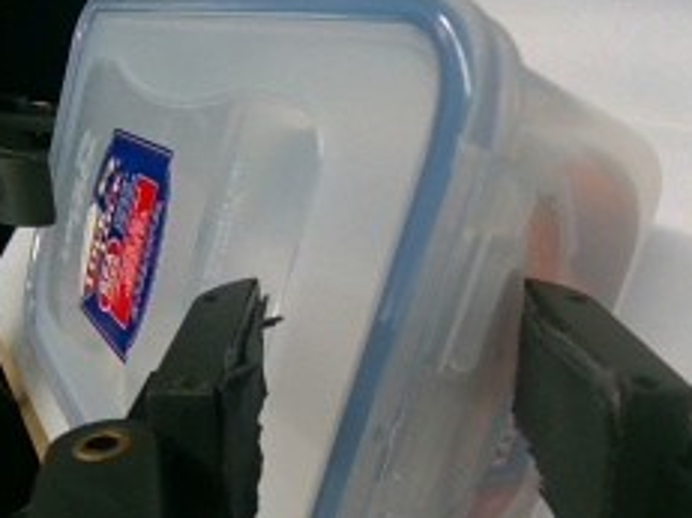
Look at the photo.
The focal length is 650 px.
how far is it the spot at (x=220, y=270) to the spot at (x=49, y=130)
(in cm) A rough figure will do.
17
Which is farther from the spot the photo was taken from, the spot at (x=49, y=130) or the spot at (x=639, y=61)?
spot at (x=49, y=130)
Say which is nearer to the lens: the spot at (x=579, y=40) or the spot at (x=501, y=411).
spot at (x=501, y=411)
